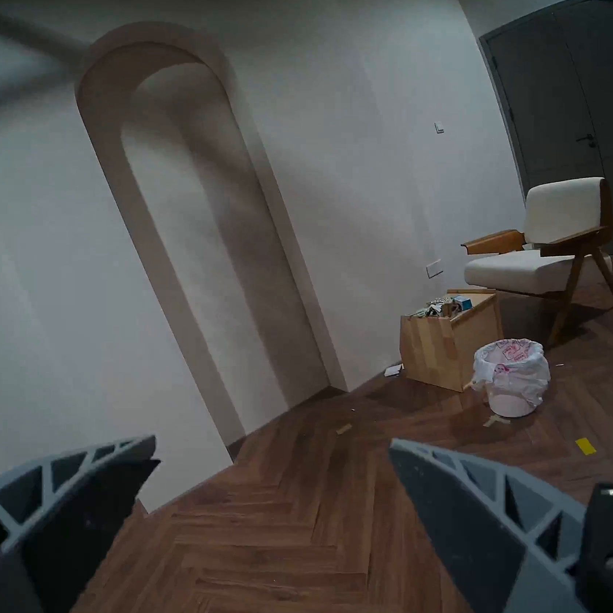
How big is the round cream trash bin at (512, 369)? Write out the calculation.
Actual size ≈ 30.5 cm
Opposite edges: (472, 378), (549, 378)
Apparent size = 549 - 472 = 77 px
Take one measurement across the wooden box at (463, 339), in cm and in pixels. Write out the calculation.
Actual size ≈ 51.3 cm
Opposite edges: (400, 341), (501, 338)
Apparent size = sqrt((501 - 400)^2 + (341 - 338)^2) = 101 px
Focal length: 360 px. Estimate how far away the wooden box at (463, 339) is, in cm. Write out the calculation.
Depth = focal length * actual size / apparent size = 360 * 51.3 / 101 = 182.9 cm
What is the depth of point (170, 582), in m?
1.22
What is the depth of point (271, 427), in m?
2.04
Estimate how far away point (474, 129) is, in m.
2.72
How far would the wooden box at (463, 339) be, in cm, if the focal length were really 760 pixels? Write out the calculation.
Depth = focal length * actual size / apparent size = 760 * 51.3 / 101 = 386.0 cm
